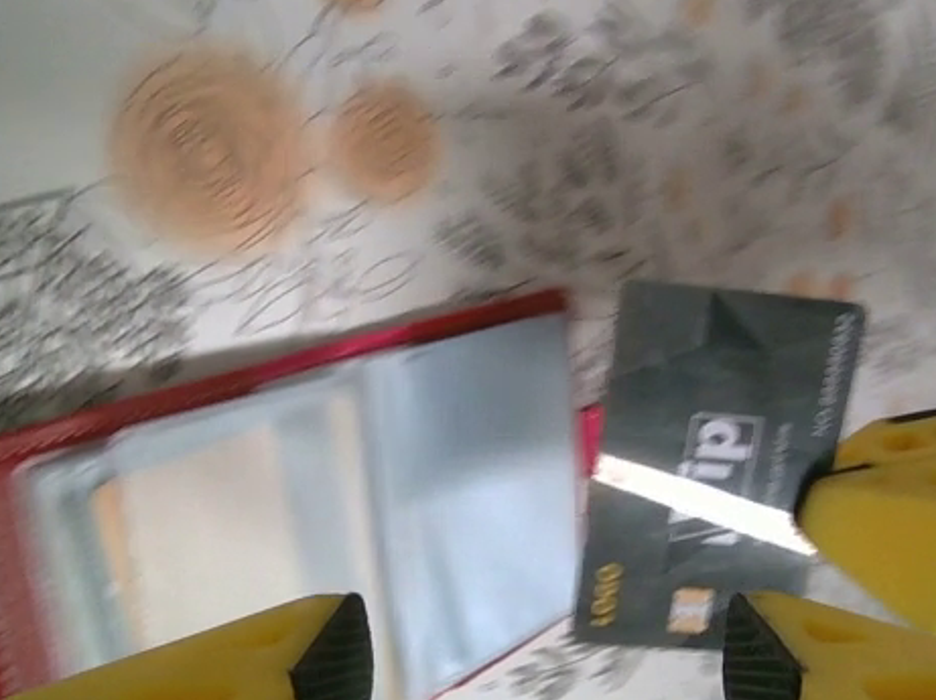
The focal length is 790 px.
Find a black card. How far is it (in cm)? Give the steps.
Pixel: (731, 380)
Opposite edges: (688, 646), (744, 293)
Span in the image = sqrt((744 - 688)**2 + (646 - 293)**2) = 357 px
Actual span ~ 8.1 cm
Distance from the camera = focal length * actual span / span in the image = 790 * 8.1 / 357 = 17.9 cm
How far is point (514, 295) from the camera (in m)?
0.22
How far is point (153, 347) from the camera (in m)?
0.16
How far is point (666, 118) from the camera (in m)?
0.27
